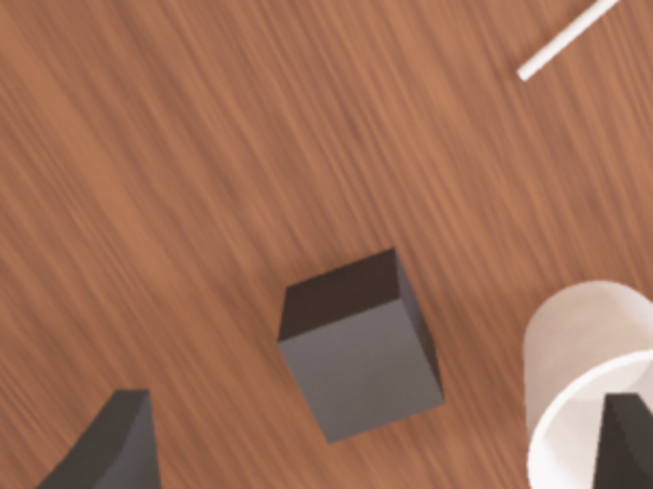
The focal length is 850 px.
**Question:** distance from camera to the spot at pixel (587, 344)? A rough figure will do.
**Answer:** About 30 centimeters

